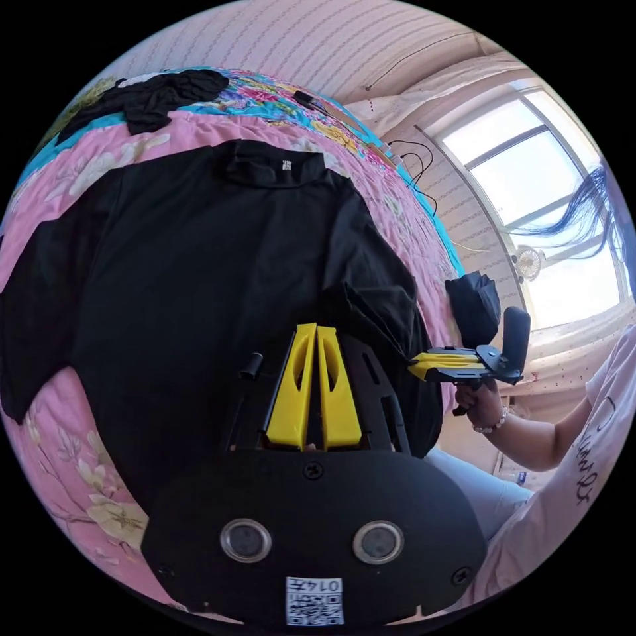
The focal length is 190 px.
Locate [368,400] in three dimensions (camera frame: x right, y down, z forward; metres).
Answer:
(0.019, 0.032, 0.073)

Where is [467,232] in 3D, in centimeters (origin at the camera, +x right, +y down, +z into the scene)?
(112.4, -71.0, 107.5)

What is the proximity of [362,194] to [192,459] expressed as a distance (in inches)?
19.99

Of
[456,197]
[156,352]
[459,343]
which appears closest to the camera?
[156,352]

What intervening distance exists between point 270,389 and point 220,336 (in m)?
0.10

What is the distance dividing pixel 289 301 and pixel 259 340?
0.05 metres

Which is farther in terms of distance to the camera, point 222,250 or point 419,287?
point 419,287

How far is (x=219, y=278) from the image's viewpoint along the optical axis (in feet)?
0.53

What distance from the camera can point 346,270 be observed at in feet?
0.84

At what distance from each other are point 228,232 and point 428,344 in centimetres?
35.6

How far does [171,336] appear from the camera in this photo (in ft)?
0.41

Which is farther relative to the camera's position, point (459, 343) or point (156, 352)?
point (459, 343)

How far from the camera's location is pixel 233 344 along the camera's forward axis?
0.15 metres

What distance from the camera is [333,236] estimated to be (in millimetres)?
256

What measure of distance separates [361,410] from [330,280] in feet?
0.61

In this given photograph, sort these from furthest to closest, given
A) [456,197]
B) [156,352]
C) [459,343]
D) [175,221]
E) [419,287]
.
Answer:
[456,197]
[459,343]
[419,287]
[175,221]
[156,352]

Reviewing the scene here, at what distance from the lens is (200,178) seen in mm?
157

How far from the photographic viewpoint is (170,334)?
0.12 m

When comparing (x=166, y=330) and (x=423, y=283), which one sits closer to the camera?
(x=166, y=330)

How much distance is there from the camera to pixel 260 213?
7.99 inches

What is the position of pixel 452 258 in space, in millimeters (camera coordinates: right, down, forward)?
(608, -308, 714)

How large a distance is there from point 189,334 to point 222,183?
0.19 meters

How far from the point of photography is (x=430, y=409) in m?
0.29
